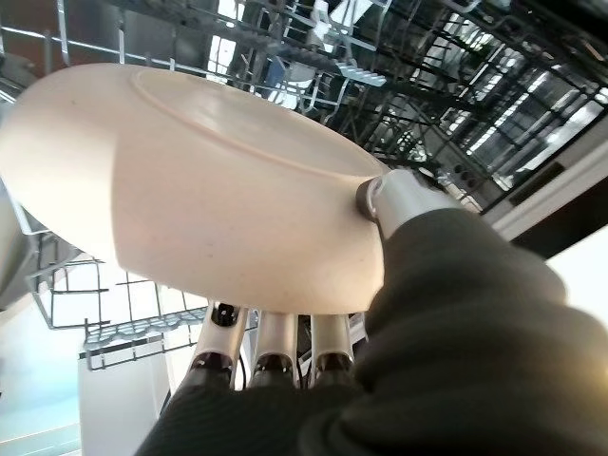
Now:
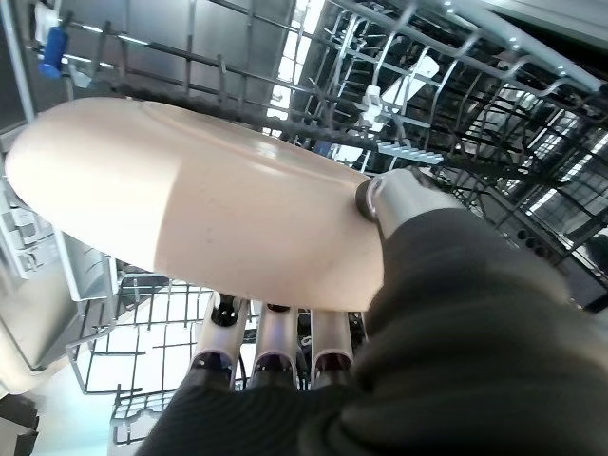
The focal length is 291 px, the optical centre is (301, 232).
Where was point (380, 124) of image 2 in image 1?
[330, 46]
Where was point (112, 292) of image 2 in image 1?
hidden
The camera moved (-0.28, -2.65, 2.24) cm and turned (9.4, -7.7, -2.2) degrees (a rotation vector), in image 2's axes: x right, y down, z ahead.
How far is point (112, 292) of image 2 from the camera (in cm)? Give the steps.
In image 1: hidden, so can't triangulate
Depth ≈ 28.7 cm
